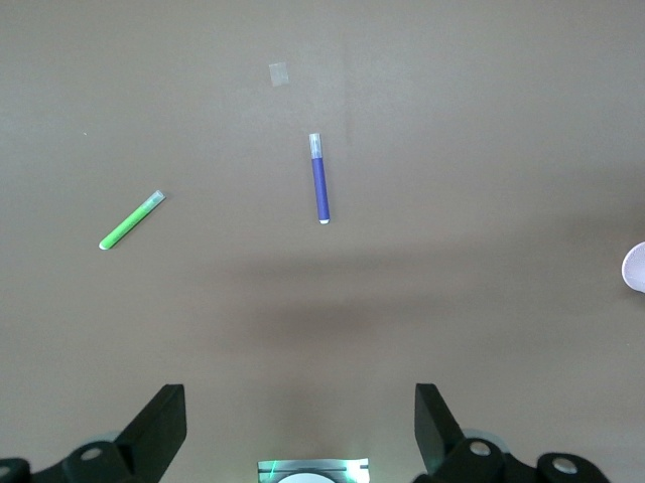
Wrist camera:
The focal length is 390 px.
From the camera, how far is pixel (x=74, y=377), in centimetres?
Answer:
66.8 centimetres
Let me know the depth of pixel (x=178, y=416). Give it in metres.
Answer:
0.145 metres
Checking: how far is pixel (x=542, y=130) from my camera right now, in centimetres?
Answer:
55.2 centimetres
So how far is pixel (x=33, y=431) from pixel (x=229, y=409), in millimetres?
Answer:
361 millimetres
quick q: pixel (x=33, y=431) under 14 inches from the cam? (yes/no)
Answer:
No
